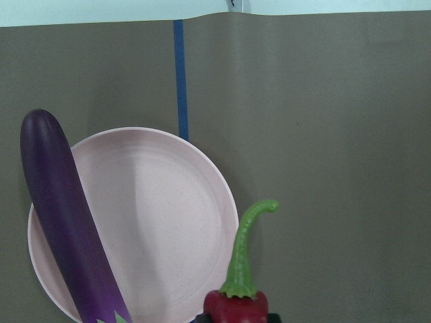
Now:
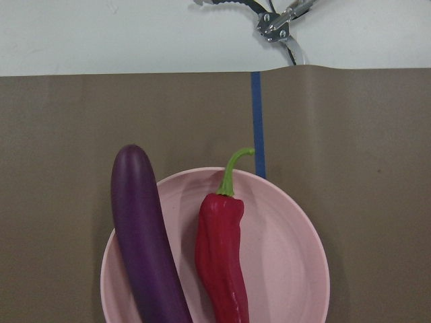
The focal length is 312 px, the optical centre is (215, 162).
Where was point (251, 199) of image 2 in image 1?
[172, 156]
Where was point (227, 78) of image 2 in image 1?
[148, 28]
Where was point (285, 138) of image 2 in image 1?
[208, 92]
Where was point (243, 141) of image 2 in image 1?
[166, 97]
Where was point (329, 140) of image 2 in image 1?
[252, 94]
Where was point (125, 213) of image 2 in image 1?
[37, 179]
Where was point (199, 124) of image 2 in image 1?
[120, 80]
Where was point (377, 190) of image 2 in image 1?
[295, 142]
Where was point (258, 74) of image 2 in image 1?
[181, 22]
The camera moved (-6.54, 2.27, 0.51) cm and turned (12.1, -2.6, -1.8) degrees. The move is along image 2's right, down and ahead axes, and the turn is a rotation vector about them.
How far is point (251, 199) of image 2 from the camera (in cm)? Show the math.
In image 1: (172, 156)
Lens distortion: small
Corrected for the turn = (172, 156) rotated by (-12.1, 2.6, 1.8) degrees = (185, 221)
Shift in x = 185 - 251 = -66 px
Pixels from centre = 185 - 215 = -30 px
Depth = (focal length * move right - pixels from centre * move ahead) / shift = (312 * (-6.54) - (-30) * 0.51) / (-66) = (-2040.48 - (-15.3)) / (-66) = -2025.18 / (-66) = 30.7 cm
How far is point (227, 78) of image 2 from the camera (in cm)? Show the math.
In image 1: (148, 28)
Lens distortion: small
Corrected for the turn = (148, 28) rotated by (-12.1, 2.6, 1.8) degrees = (169, 100)
Shift in x = 169 - 227 = -58 px
Pixels from centre = 169 - 215 = -46 px
Depth = (focal length * move right - pixels from centre * move ahead) / shift = (312 * (-6.54) - (-46) * 0.51) / (-58) = (-2040.48 - (-23.46)) / (-58) = -2017.02 / (-58) = 34.8 cm
